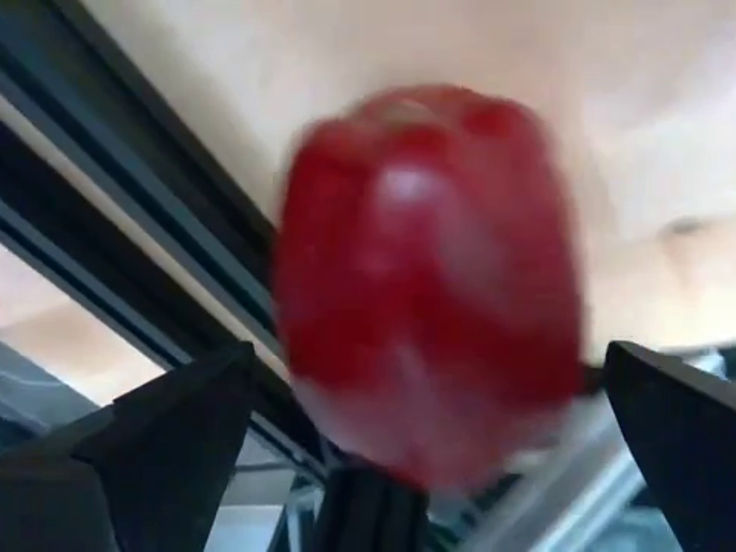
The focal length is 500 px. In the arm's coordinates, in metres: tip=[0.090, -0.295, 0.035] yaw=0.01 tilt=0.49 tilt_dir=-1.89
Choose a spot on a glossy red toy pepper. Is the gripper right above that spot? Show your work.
Glossy red toy pepper: pixel (425, 276)
Spot straight below the gripper: (436, 366)
Gap right in the image ≈ -0.003 m
Gap up in the image ≈ 0.033 m
Image right, in the arm's axes = (cos(yaw), sin(yaw)) = (cos(0.01), sin(0.01)) = (1.000, 0.010)
Image up, in the arm's axes = (-sin(yaw), cos(yaw)) = (-0.010, 1.000)
Move = gap right × image right + gap up × image up = -0.003 × (1.000, 0.010) + 0.033 × (-0.010, 1.000) = (-0.003, 0.033) m
Target = tip + move = (0.090, -0.295) + (-0.003, 0.033) = (0.087, -0.262) m
Length of the move = √((-0.003)² + 0.033²) = 0.033 m
Lined up (within 0.02 m)? 0.033 ≥ 0.02, so no
